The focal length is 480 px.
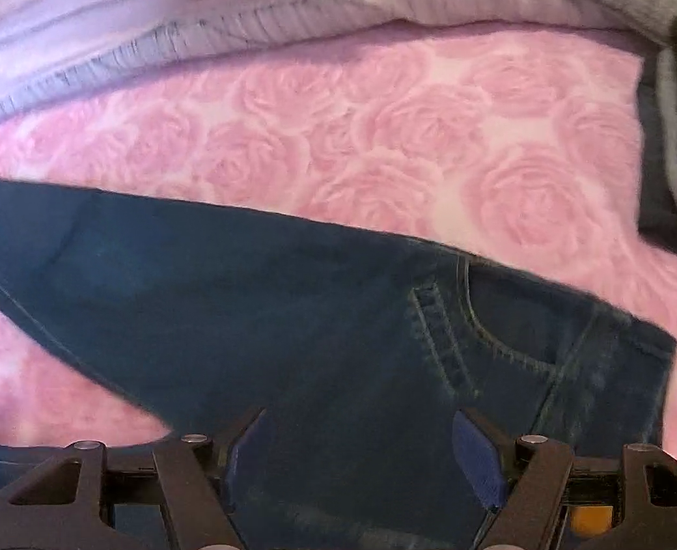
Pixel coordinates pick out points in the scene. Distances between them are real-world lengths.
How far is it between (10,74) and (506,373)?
80.3 cm

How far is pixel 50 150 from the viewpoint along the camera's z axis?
0.599m

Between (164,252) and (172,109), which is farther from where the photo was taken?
(172,109)

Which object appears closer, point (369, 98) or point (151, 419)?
point (151, 419)

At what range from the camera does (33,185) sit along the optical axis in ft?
1.782

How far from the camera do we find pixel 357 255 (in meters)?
0.400

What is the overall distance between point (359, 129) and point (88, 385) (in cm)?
36.7

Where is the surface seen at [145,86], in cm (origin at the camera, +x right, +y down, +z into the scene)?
(-27.6, -27.1, 63.1)

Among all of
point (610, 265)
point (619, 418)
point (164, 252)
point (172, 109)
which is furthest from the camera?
point (172, 109)

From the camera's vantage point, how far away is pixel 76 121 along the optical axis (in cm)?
62.2

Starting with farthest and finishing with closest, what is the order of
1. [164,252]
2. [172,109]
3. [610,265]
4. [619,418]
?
[172,109] → [164,252] → [610,265] → [619,418]

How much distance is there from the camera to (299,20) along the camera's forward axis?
0.560m

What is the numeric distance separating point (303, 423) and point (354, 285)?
0.117 m

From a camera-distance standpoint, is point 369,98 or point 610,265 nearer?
point 610,265

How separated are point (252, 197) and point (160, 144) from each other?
170 millimetres

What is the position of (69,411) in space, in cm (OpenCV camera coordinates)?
(-24.2, 11.9, 38.2)

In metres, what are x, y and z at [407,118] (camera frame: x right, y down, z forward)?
(0.071, -0.164, 0.497)

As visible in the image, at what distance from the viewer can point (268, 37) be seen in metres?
0.576

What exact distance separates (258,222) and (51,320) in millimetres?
229

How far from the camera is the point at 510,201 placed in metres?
0.405

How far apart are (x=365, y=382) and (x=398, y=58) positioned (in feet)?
1.313

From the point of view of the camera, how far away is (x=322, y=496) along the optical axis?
30.4 cm

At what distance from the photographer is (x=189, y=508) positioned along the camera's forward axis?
68 mm
